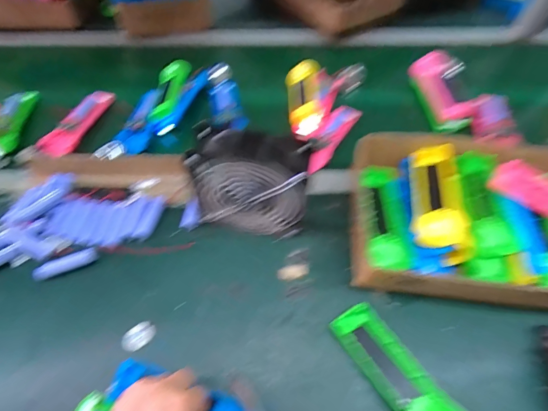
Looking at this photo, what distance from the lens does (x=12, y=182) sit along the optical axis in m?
0.529

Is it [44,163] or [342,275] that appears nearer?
[342,275]

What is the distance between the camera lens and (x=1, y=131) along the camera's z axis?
569mm

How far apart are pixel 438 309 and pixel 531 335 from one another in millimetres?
99

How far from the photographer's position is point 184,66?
62.5 cm

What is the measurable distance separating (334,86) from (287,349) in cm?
48.5

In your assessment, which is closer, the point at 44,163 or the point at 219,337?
the point at 219,337

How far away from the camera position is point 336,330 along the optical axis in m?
0.394

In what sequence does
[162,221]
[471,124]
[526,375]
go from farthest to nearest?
1. [471,124]
2. [162,221]
3. [526,375]

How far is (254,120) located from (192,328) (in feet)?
2.564

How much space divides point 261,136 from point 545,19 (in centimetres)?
79.2

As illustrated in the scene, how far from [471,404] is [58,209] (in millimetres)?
580

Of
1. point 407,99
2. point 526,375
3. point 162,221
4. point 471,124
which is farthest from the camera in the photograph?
point 407,99

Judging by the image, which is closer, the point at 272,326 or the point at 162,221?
the point at 272,326

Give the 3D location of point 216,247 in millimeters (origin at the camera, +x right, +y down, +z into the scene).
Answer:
(-81, 59, 460)

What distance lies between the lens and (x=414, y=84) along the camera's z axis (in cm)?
67.3

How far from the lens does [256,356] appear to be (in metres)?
0.384

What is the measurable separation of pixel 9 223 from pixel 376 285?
52.3 centimetres

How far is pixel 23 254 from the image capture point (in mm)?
448

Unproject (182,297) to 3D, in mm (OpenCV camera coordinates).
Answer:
(-118, 118, 422)

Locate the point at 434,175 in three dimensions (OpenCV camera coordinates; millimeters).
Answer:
(233, -43, 489)

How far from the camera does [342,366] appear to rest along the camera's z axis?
1.243 ft

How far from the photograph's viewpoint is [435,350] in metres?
0.398
